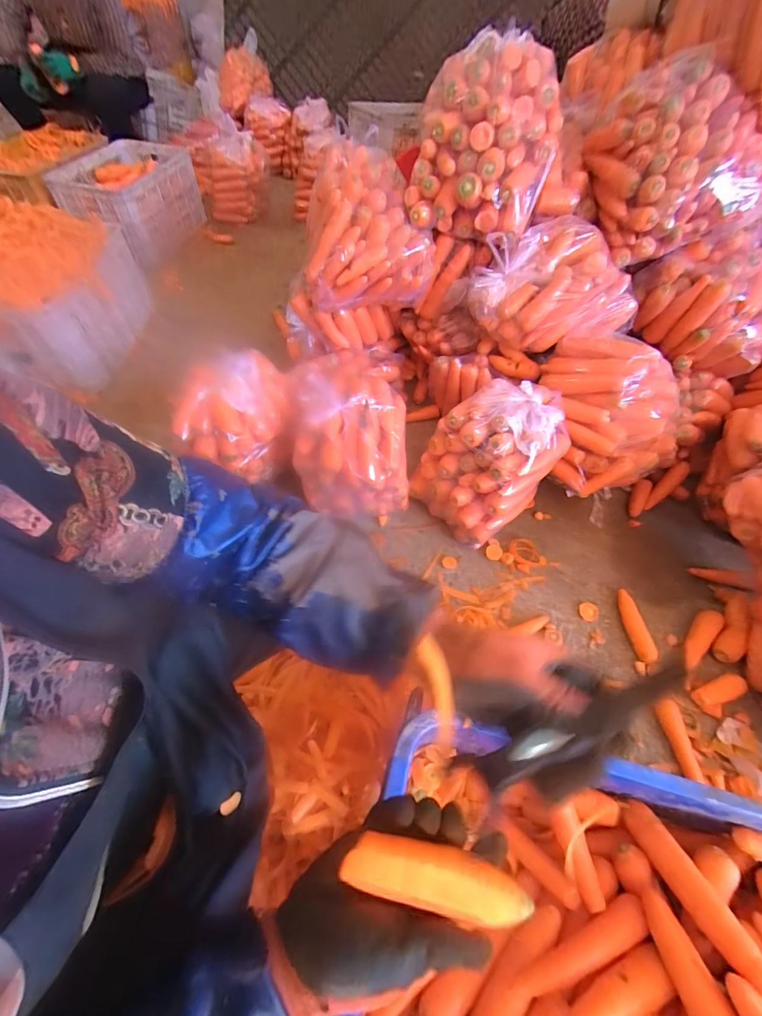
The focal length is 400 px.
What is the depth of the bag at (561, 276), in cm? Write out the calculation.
Opposite edges: (473, 318), (630, 277)
Physical size ≈ 35.1 cm
Size in the image = sqrt((630 - 473)^2 + (318 - 277)^2) = 162 px
Distance = focal length * physical size / size in the image = 400 * 35.1 / 162 = 86.7 cm
